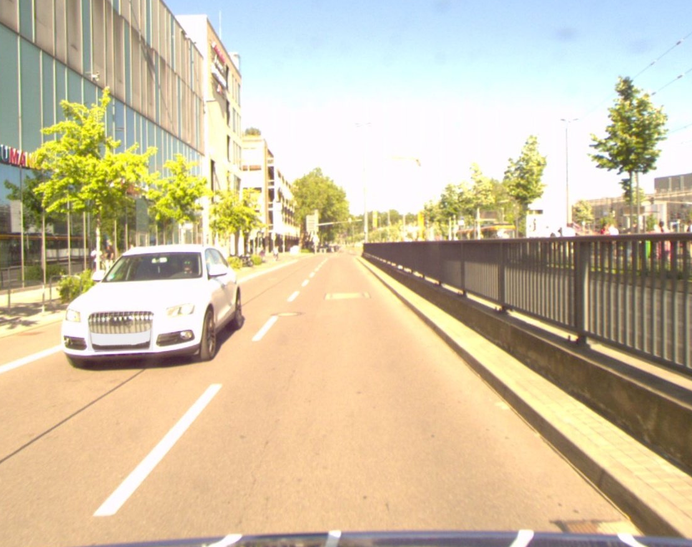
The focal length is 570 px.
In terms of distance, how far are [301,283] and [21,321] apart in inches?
460

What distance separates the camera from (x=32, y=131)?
798 inches

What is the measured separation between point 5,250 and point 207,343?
1463 centimetres

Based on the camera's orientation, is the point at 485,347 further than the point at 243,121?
No

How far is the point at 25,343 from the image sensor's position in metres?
10.9

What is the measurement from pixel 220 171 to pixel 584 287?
162 feet

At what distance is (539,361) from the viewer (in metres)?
5.70

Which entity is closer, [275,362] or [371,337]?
[275,362]

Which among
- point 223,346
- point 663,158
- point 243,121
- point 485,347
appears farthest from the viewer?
point 243,121

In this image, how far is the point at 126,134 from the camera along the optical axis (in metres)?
29.3

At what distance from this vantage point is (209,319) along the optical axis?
26.4 ft

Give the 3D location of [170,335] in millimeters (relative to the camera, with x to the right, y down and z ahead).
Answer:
(-2192, 765, 7071)

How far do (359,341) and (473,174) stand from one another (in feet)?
101

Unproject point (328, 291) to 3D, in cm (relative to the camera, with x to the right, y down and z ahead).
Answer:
(-60, 59, 1913)

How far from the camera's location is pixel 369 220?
63.6m

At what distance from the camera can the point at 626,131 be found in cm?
1782

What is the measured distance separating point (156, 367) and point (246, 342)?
2.74 meters

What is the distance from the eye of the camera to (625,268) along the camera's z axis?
431 cm

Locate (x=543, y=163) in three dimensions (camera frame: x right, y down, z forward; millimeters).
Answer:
(9658, -5396, 27815)

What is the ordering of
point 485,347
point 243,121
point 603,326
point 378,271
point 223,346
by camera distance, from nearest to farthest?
point 603,326 < point 485,347 < point 223,346 < point 378,271 < point 243,121

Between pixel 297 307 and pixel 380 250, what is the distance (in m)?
18.3

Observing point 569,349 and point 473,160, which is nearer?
point 569,349

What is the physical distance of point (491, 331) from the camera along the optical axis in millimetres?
7495
